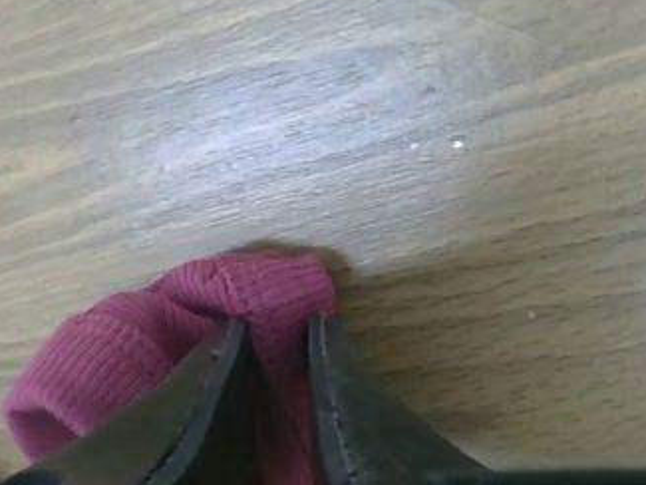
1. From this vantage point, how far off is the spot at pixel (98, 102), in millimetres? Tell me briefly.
168 millimeters or so.
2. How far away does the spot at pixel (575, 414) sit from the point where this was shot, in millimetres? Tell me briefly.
The camera is 148 millimeters from the spot at pixel (575, 414).
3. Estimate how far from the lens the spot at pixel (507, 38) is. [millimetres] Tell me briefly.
I'd say 137 millimeters.
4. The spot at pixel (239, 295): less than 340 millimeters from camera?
Yes
